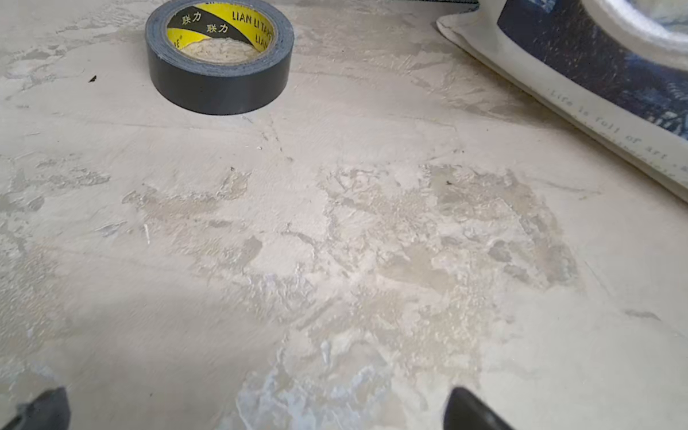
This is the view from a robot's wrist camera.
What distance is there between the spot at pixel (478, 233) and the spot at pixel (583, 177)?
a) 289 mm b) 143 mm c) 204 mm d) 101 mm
d) 101 mm
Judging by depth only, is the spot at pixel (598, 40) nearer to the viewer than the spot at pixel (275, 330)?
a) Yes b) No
b) No
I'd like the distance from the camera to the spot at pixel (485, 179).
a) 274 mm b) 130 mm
a) 274 mm
